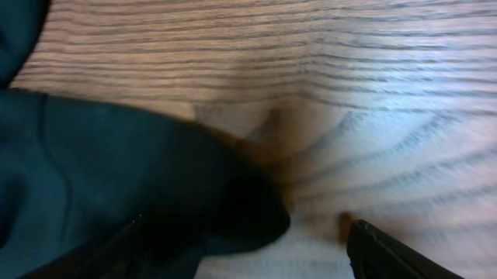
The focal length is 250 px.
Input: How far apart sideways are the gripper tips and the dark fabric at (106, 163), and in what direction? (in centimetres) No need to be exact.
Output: Left 7 centimetres.
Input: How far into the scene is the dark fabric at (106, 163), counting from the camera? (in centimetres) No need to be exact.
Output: 12 centimetres.
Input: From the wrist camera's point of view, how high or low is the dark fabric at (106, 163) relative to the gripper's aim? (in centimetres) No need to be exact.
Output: Up 1 centimetre.
